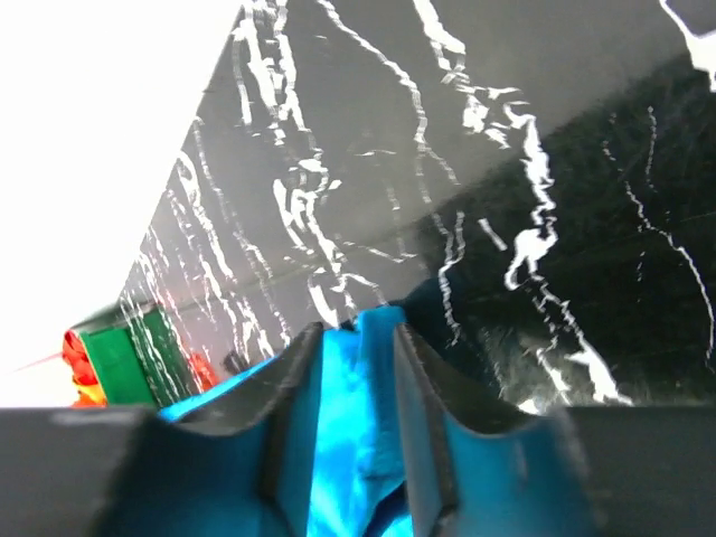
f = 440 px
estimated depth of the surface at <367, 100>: 15.1 cm
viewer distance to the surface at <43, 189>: 26.9 cm
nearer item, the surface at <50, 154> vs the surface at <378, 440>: the surface at <378, 440>
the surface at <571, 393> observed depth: 12.7 cm
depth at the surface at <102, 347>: 67.8 cm
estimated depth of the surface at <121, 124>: 24.0 cm
